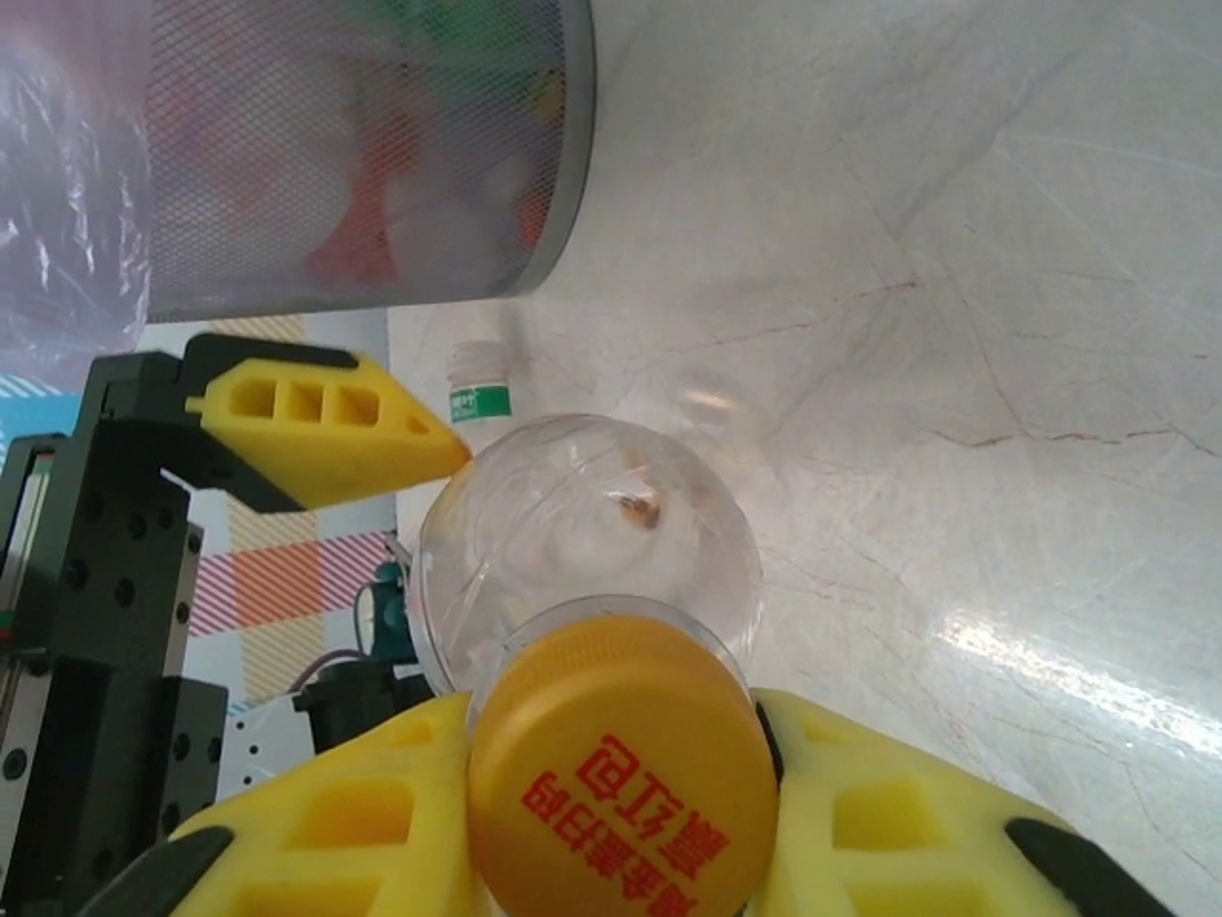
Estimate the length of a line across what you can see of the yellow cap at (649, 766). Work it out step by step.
Physical size ≈ 2.8 cm
Edge pixels: (470, 766), (772, 766)
Size in pixels = 772 - 470 = 302 px
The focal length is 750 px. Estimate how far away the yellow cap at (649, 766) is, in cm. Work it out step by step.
Depth = focal length · physical size / size in pixels = 750 · 2.8 / 302 = 7.0 cm
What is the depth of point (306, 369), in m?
0.182
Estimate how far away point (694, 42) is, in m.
0.307
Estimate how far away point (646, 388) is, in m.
0.365
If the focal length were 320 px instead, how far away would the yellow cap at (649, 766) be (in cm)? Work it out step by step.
Depth = focal length · physical size / size in pixels = 320 · 2.8 / 302 = 3.0 cm
